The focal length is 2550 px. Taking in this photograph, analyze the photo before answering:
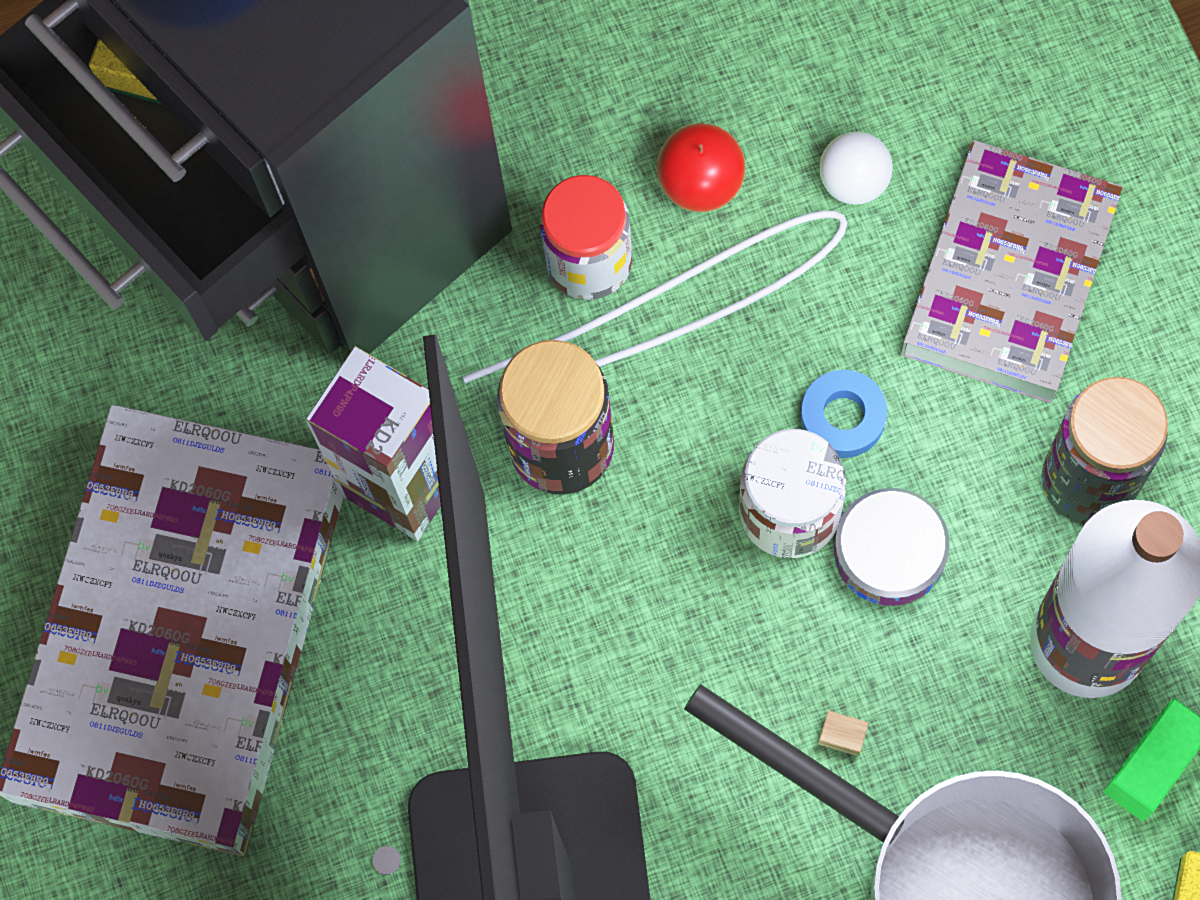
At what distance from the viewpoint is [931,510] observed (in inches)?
75.19

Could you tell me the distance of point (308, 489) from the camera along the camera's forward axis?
1.915 metres

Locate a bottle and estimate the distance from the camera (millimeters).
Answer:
(1116, 598), 1665 millimeters

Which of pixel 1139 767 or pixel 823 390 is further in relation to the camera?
pixel 823 390

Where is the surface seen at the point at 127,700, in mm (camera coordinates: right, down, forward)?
(-347, 184, 1874)

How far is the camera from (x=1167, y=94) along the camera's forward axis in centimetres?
203.7

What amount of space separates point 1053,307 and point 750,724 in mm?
422

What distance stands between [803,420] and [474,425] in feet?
0.836

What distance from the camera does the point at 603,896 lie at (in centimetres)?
186.1

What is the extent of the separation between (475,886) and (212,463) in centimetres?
37.3

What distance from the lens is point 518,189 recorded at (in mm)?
2035

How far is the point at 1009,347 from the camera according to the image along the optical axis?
1947 millimetres

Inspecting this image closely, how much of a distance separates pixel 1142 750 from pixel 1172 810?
6.7 cm

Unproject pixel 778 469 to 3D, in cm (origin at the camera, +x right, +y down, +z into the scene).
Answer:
(13.0, 1.4, 185.8)

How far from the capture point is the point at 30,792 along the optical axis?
185.7 cm

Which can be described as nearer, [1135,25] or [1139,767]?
[1139,767]

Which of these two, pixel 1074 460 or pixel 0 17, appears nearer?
pixel 1074 460

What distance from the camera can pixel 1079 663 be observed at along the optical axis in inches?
71.28
